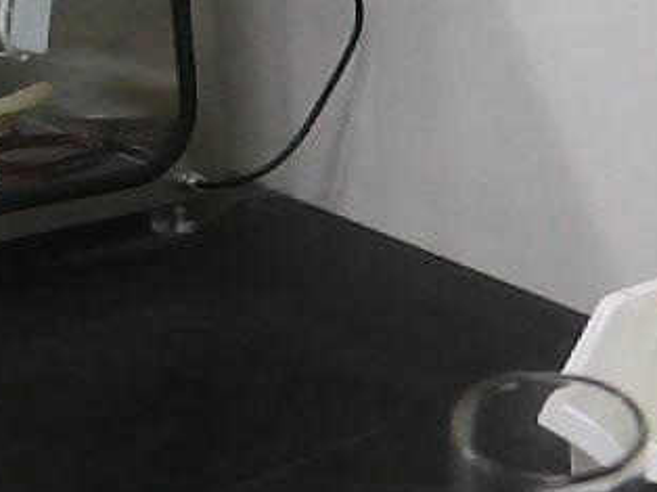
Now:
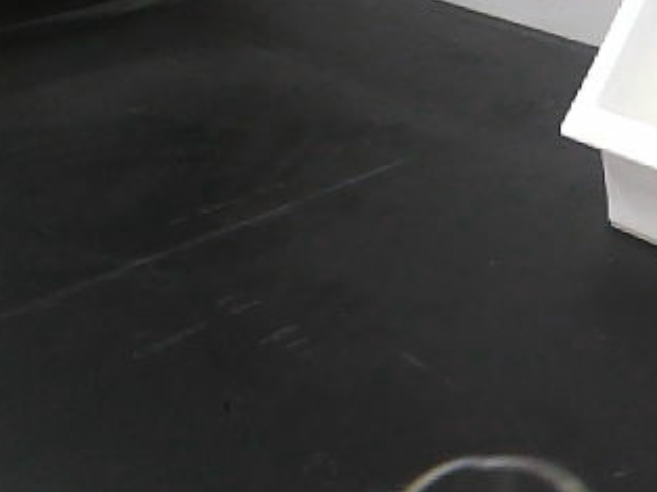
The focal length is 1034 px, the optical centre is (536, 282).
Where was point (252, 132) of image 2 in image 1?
[251, 385]
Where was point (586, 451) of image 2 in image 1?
out of view
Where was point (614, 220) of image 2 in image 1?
out of view
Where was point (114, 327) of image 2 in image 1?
out of view
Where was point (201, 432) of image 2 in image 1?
out of view
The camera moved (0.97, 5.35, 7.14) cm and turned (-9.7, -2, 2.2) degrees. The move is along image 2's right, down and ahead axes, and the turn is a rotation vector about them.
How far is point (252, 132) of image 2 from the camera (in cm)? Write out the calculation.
Same point in image 1: (251, 385)
Lens distortion: small
With the camera's turn undone = (251, 385) rotated by (9.7, 2, -2.2) degrees = (291, 219)
Shift in y = 219 − 132 = 87 px
Pixels from centre = 219 − 282 = -63 px
Depth = (focal length × move down − pixels from centre × move ahead) ÷ shift = (1034 × 5.35 − (-63) × 7.14) ÷ 87 = (5531.9 − (-449.82)) ÷ 87 = 5981.72 ÷ 87 = 68.8 cm
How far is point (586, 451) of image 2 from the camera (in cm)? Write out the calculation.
Same point in image 1: out of view, so can't triangulate
Depth by eye ≈ 41.0 cm
